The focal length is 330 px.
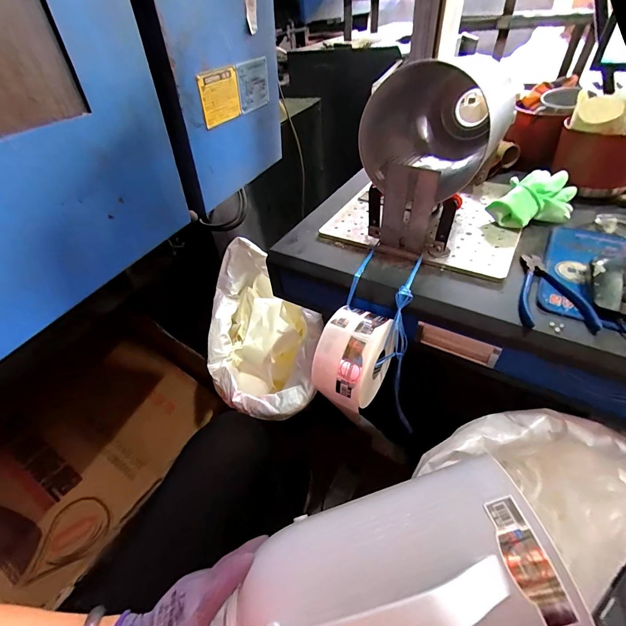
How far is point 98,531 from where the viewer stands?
2.538 ft

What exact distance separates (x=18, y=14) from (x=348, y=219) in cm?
45.5

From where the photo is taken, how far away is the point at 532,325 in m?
0.387

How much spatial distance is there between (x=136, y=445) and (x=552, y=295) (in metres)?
1.020

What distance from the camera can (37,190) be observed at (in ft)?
1.148

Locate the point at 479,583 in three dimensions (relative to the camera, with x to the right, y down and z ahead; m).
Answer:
(0.125, 0.202, 0.246)

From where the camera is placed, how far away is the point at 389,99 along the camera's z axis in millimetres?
399

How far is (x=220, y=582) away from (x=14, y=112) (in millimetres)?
527

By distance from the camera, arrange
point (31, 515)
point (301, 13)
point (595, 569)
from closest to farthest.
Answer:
point (595, 569) < point (31, 515) < point (301, 13)

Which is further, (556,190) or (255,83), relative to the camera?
(255,83)

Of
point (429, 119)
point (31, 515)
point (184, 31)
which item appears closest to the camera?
point (184, 31)

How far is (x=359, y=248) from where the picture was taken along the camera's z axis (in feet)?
1.751

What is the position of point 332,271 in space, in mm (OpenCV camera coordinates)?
(30, -64, 504)

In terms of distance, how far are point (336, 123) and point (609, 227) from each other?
122.3cm

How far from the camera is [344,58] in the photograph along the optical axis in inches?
48.36

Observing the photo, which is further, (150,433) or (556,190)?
(150,433)

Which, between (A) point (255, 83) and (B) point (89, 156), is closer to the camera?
(B) point (89, 156)

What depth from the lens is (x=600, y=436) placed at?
0.397 meters

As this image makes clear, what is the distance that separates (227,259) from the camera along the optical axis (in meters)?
0.814

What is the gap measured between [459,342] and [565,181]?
333mm

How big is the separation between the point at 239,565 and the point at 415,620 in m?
0.200

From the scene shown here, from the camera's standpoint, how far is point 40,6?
1.157 ft

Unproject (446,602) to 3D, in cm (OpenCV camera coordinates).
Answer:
(9.1, 19.8, 22.4)
